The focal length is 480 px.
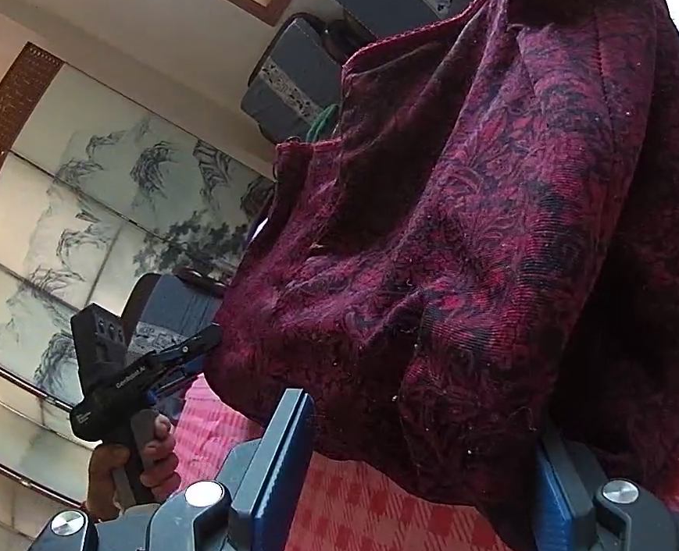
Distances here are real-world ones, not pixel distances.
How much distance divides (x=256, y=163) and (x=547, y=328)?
7.724 feet

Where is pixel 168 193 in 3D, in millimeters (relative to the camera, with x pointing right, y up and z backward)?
(-816, 383, -2160)

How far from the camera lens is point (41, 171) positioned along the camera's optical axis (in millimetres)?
1918

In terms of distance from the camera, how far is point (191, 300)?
1.80 m

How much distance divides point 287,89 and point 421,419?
1823 mm

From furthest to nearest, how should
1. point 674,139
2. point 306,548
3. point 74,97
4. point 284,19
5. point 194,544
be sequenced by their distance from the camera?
point 74,97 > point 284,19 > point 306,548 > point 674,139 > point 194,544

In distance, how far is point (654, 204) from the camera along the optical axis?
0.13 metres

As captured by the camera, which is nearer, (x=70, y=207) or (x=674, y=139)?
(x=674, y=139)

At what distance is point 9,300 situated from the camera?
1822 mm

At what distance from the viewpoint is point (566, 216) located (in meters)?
0.10

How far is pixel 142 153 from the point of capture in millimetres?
2109

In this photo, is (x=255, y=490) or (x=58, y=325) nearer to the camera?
(x=255, y=490)

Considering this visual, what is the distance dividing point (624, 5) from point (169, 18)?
2159mm

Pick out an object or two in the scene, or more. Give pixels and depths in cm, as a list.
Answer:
- folding painted screen (19,254): 188.9 cm

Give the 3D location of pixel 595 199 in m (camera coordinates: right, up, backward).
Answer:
(0.059, 0.018, -0.101)

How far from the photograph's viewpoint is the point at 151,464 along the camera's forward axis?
0.39 metres

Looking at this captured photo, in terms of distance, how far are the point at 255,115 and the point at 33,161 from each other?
110.8 centimetres

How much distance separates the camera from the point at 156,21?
1.85 m
